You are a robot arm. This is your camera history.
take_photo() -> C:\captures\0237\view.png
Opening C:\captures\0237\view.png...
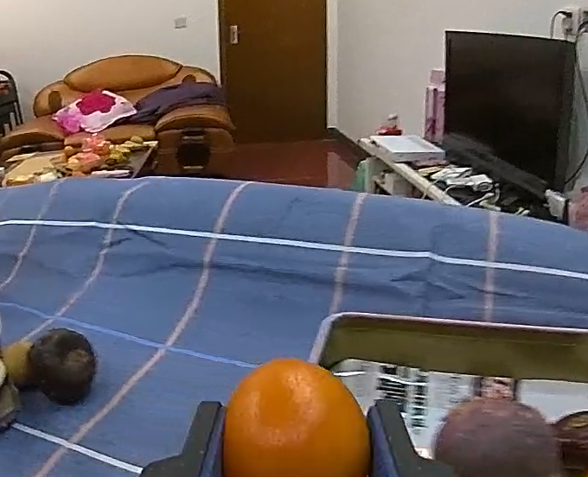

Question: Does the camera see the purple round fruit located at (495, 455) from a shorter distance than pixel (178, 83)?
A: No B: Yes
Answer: B

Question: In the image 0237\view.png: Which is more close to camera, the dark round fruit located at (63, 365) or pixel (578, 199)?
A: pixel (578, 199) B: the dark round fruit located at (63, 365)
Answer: B

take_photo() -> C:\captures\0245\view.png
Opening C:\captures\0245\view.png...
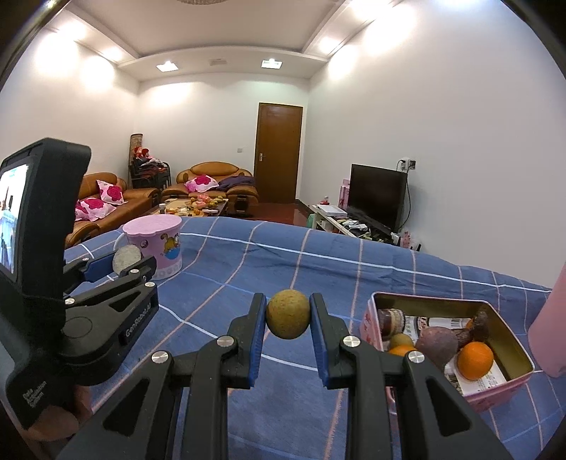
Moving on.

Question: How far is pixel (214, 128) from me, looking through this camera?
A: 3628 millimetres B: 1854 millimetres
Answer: A

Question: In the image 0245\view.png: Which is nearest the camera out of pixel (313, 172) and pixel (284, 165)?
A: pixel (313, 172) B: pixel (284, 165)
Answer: A

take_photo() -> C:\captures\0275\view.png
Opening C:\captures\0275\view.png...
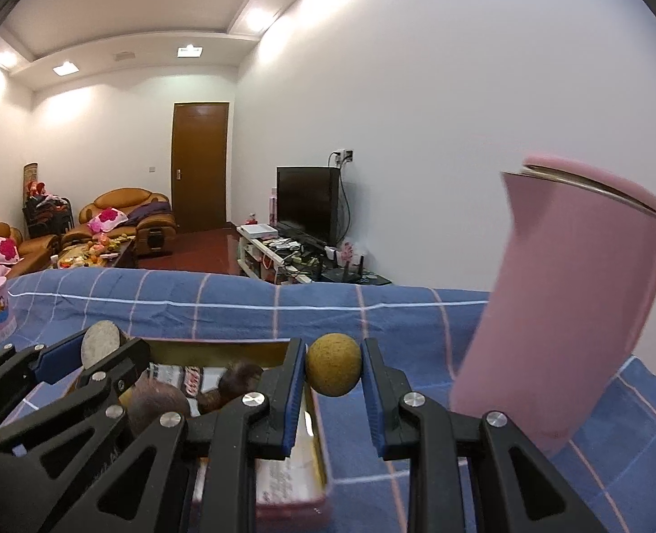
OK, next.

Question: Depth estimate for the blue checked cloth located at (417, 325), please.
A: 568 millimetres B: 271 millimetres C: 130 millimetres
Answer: B

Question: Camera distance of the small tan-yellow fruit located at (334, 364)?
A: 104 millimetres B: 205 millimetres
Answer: A

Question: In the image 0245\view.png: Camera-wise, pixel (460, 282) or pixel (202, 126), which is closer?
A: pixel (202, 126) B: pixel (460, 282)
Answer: B

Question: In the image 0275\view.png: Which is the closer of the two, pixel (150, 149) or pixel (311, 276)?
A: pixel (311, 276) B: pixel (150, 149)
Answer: A

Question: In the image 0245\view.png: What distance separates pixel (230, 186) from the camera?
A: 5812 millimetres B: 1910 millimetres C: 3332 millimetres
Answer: C

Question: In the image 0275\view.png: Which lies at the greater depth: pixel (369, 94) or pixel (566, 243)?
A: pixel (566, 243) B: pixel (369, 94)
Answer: B

